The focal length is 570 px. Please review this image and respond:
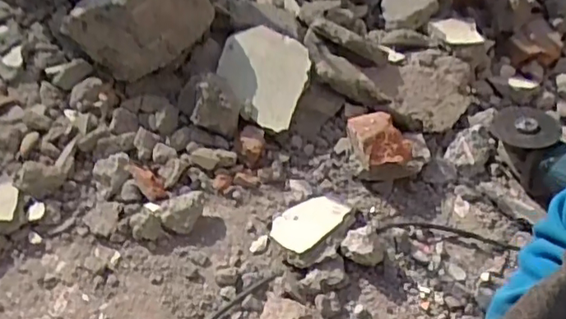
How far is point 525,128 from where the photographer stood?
0.748 metres

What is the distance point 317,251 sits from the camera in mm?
657

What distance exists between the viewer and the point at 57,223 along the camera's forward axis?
0.707 m

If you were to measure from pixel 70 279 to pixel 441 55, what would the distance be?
618mm

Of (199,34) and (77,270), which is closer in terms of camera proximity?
(77,270)

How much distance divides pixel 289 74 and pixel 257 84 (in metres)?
0.047

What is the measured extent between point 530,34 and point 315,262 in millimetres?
584

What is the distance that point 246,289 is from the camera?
2.142 feet

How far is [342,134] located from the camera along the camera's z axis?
819 mm

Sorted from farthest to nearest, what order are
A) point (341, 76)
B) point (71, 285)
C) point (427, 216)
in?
point (341, 76) > point (427, 216) > point (71, 285)

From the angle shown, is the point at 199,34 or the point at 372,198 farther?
the point at 199,34

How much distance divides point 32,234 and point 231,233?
24.2 cm

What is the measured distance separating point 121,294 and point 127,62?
0.340 metres

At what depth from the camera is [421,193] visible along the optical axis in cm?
76.0

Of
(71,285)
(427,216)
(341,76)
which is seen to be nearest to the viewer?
(71,285)

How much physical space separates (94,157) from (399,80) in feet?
1.461

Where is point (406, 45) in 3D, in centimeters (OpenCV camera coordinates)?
(19.8, -18.2, 91.4)

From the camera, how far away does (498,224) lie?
2.389 ft

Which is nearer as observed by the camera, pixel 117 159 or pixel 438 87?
pixel 117 159

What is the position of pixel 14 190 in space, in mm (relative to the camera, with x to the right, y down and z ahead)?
(-330, 38, 704)

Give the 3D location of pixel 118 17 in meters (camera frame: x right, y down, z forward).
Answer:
(-0.226, -0.195, 0.785)

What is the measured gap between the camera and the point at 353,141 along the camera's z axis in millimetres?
765

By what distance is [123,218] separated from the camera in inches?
27.66
